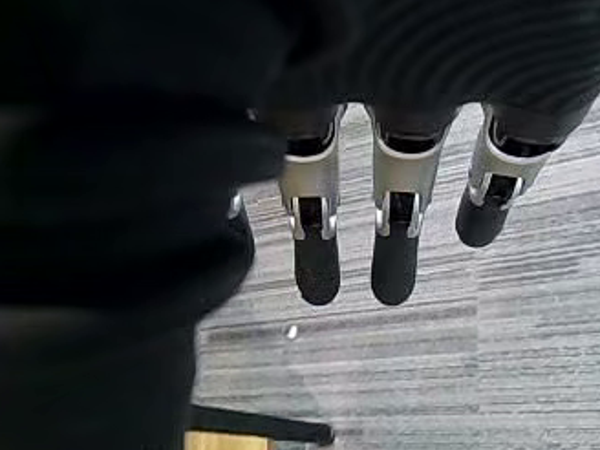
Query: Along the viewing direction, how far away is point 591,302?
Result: 52.7 cm
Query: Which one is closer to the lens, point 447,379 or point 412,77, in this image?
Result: point 412,77
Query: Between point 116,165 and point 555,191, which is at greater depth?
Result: point 555,191
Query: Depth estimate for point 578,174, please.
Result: 58.6 cm
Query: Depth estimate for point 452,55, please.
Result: 7.5 cm
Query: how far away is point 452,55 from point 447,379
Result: 55.8 cm
